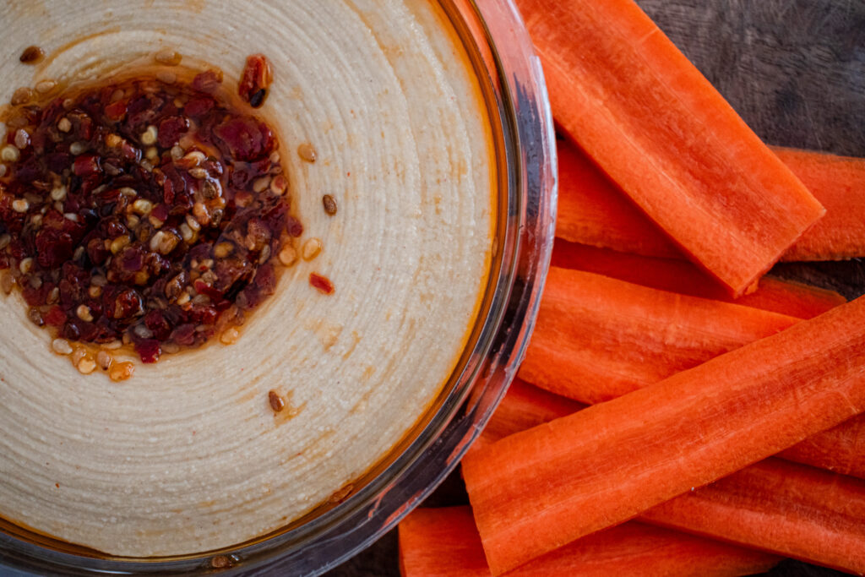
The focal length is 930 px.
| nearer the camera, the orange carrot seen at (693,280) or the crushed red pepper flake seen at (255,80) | the crushed red pepper flake |
